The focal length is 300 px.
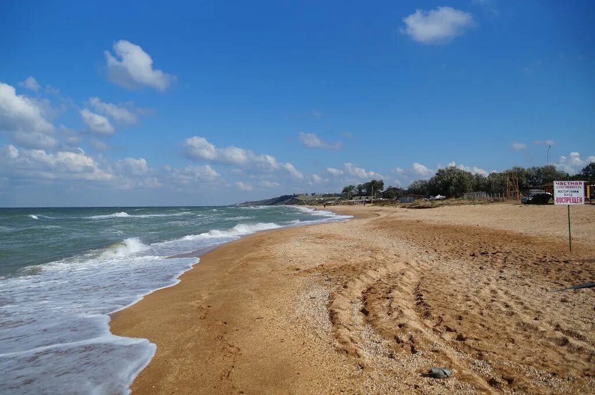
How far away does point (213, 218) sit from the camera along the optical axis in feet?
145

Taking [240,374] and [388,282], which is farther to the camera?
[388,282]

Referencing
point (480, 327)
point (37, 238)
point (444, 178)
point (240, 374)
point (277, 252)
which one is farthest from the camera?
point (444, 178)

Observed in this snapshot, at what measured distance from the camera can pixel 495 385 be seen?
3.10 m

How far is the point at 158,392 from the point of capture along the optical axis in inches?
137

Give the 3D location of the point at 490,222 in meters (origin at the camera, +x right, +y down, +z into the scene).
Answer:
(11.52, 1.47, 18.11)

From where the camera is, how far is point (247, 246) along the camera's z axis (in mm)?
15031

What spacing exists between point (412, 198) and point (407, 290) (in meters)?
68.5

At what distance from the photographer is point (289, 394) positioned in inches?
126

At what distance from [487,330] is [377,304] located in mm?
1757

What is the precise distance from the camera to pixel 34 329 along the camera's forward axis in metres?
5.62

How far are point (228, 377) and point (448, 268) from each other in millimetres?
6719

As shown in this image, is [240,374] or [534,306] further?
[534,306]

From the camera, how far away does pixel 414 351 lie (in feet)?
12.6

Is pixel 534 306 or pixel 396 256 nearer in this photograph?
pixel 534 306

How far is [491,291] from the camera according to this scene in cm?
603

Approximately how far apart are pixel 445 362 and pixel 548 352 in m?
1.29

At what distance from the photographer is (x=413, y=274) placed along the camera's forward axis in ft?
24.9

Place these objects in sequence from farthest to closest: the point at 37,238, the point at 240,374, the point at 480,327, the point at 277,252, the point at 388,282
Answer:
1. the point at 37,238
2. the point at 277,252
3. the point at 388,282
4. the point at 480,327
5. the point at 240,374

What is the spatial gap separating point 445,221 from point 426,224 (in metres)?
2.23

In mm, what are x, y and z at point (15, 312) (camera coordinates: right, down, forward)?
(-6020, 2466, 6496)

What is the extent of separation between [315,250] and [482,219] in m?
13.6

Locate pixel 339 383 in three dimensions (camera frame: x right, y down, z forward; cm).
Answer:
(46, 201, 329)
